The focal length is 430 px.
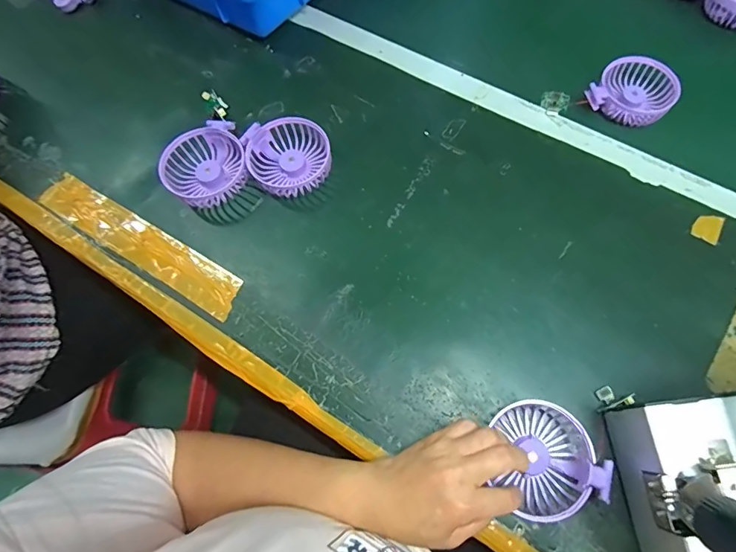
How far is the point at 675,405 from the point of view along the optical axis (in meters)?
0.29

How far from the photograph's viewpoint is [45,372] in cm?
60.6

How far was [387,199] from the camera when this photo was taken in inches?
18.48

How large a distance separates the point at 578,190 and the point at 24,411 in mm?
775

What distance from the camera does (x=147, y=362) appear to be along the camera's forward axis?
1088 millimetres

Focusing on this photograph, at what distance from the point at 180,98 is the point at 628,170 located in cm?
54.2

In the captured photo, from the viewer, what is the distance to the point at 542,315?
405 mm

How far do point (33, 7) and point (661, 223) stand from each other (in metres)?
0.86

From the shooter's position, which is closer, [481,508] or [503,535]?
[481,508]

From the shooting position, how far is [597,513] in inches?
13.43

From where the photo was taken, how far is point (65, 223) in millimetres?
499

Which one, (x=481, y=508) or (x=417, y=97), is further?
(x=417, y=97)

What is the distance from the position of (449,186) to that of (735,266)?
0.30 metres

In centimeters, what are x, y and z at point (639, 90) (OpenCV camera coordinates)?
(33.7, -23.0, 49.7)

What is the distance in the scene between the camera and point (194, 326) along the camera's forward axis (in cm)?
44.1

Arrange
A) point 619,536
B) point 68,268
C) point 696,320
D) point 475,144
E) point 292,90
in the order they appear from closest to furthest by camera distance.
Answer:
point 619,536
point 696,320
point 475,144
point 292,90
point 68,268

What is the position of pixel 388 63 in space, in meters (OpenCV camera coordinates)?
(0.029, -0.275, 0.549)

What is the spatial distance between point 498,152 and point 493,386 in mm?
260

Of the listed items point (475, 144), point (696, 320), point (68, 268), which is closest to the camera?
point (696, 320)

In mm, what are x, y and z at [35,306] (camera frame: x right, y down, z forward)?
(-421, 39, 585)

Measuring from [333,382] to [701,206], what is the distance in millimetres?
424

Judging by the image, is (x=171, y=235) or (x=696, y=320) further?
(x=171, y=235)

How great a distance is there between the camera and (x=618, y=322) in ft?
1.29
